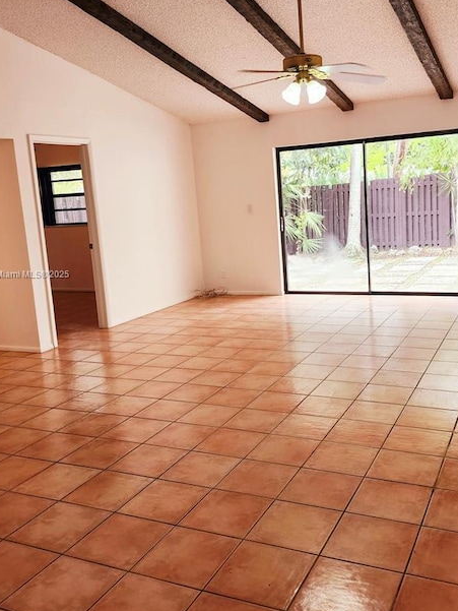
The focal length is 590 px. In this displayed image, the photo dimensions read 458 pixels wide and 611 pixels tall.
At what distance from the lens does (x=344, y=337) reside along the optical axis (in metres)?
5.30

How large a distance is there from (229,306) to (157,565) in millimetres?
5104

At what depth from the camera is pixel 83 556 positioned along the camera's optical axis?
92.9 inches

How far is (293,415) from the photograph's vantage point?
11.7 feet

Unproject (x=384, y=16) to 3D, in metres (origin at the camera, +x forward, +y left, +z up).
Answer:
(4.59, -1.26, 2.34)

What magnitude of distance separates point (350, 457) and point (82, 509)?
1.29 m

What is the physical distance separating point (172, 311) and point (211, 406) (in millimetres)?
3434

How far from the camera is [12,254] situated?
5.53 meters

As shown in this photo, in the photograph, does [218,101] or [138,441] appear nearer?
[138,441]

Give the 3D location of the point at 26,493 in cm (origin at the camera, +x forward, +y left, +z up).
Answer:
(291, 96, -89)

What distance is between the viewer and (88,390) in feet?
14.3

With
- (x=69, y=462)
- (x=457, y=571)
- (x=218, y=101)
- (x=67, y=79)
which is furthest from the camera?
(x=218, y=101)

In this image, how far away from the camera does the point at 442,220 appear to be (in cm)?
672

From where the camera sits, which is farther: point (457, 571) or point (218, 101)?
point (218, 101)

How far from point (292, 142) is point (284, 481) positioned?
5.41 m

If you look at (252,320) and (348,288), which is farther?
(348,288)

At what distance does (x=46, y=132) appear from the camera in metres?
5.56

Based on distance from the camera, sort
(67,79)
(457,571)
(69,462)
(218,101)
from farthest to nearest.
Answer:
(218,101) > (67,79) > (69,462) > (457,571)

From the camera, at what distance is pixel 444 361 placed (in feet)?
14.3

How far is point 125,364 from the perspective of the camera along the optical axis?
16.4 ft

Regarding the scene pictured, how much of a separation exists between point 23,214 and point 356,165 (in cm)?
392

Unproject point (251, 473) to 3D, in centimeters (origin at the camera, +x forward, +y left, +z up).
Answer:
(288, -11, -81)

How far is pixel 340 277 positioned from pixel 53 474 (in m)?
5.14
